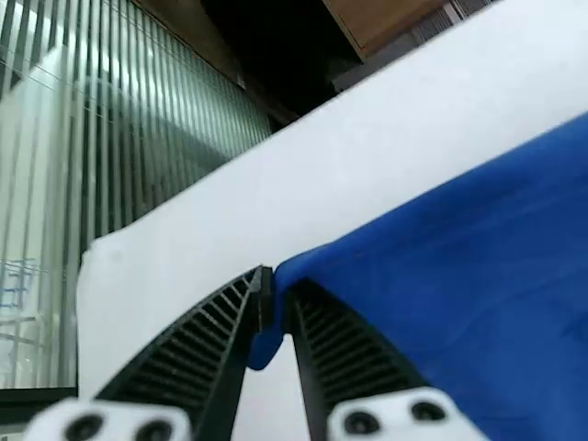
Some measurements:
Please determine how far apart the spot at x=316, y=141 and the spot at x=185, y=254 are. (in m) Digits only. -> 0.197
Which of these two is further from the camera: the spot at x=316, y=141, the spot at x=197, y=367? -> spot at x=316, y=141
From the camera's viewpoint, is the spot at x=274, y=398 closer in than the spot at x=185, y=254? (Y/N) -> Y
Depth estimate for the spot at x=528, y=88, please. (in m) Digits only. -> 0.315
How far do you reckon the spot at x=245, y=282 is from the spot at x=108, y=407? (in m) Digits only. -> 0.055
Find which of the spot at x=108, y=407 and the spot at x=245, y=282 lies farther from the camera. -> spot at x=245, y=282
